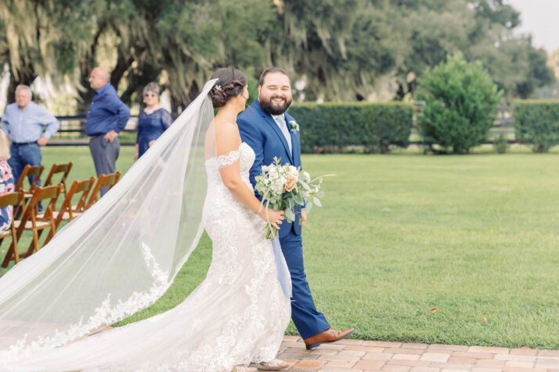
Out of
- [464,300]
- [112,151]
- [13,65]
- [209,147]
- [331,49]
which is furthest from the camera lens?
[331,49]

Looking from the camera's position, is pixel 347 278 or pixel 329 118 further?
pixel 329 118

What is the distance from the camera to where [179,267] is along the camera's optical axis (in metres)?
5.50

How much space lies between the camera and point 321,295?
705 centimetres

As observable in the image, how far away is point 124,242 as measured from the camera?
532 centimetres

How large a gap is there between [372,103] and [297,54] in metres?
6.07

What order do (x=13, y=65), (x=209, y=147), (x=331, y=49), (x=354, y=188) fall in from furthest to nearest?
(x=331, y=49) > (x=13, y=65) > (x=354, y=188) > (x=209, y=147)

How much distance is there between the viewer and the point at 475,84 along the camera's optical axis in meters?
28.3

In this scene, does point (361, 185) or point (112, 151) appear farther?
point (361, 185)

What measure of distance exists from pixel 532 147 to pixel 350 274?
23.2 meters

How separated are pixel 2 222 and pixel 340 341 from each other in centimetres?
369

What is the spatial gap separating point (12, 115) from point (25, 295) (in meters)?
6.31

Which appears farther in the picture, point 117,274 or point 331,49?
point 331,49

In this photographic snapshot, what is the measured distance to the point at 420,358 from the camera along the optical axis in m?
5.32

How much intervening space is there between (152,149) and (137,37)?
943 inches

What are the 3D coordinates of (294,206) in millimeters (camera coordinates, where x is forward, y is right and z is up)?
(5299, 86, -116)

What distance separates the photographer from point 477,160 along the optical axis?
25241 millimetres

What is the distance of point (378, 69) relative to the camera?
35668mm

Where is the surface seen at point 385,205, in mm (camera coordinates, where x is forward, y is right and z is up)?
(13739, 1556, -288)

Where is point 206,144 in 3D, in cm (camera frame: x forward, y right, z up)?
(515, -41, 23)

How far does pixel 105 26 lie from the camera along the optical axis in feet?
91.9

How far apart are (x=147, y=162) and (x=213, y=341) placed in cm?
111

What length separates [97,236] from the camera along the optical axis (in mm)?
5329
